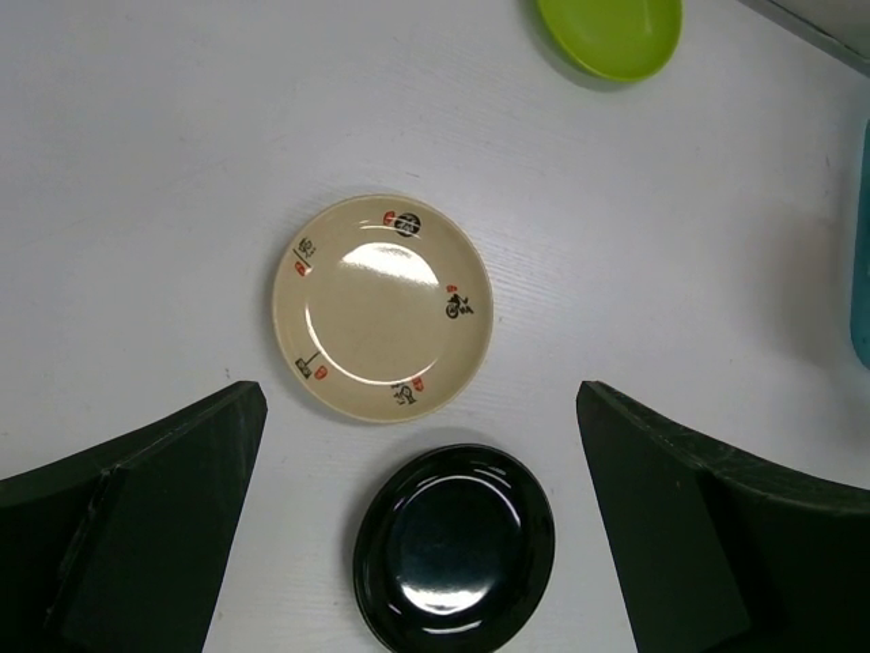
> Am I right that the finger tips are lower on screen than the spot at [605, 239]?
Yes.
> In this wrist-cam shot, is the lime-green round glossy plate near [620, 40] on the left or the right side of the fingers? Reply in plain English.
To reach the lime-green round glossy plate near [620, 40], the hand has to go right.
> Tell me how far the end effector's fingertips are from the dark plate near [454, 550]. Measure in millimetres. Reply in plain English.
The distance from the fingertips to the dark plate near [454, 550] is 256 millimetres.
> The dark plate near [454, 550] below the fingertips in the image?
Yes.
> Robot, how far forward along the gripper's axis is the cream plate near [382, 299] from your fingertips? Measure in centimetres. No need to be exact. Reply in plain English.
The fingertips would draw level with the cream plate near [382, 299] after a forward move of 16 centimetres.
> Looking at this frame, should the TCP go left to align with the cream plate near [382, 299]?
yes
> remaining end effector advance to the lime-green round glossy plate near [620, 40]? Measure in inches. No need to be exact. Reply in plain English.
Counting only the direction the gripper points, the lime-green round glossy plate near [620, 40] is ahead of the jaw tips by 15 inches.
